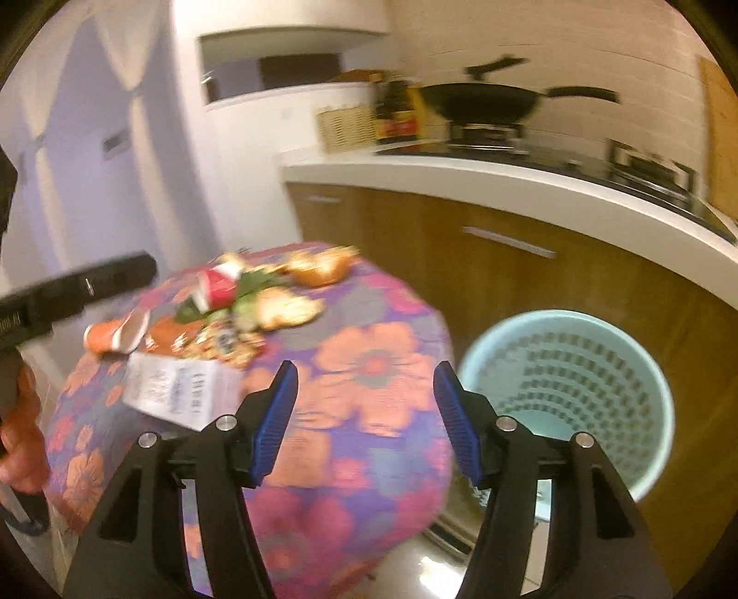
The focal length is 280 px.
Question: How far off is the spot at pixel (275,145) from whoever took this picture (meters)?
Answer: 0.733 m

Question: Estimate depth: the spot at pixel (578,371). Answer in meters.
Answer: 0.321 m

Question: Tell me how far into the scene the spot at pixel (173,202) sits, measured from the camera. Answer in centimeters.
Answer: 84.4 cm

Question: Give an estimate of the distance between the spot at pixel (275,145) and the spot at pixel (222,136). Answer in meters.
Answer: 0.171 m

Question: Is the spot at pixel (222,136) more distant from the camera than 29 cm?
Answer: yes

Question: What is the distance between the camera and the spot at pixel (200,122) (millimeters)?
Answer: 555 mm

